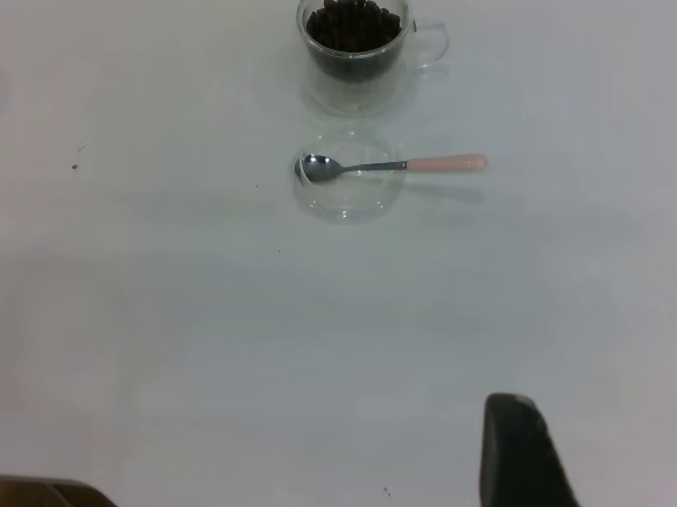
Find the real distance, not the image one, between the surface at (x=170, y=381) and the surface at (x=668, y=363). 0.332 metres.
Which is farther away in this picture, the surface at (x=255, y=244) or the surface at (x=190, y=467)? The surface at (x=255, y=244).
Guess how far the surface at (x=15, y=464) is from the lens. 0.458 metres.
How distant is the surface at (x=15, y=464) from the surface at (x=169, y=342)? 0.120 metres.
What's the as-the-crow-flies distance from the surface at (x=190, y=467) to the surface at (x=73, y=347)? 0.121 metres.
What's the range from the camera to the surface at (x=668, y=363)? 0.474 metres.
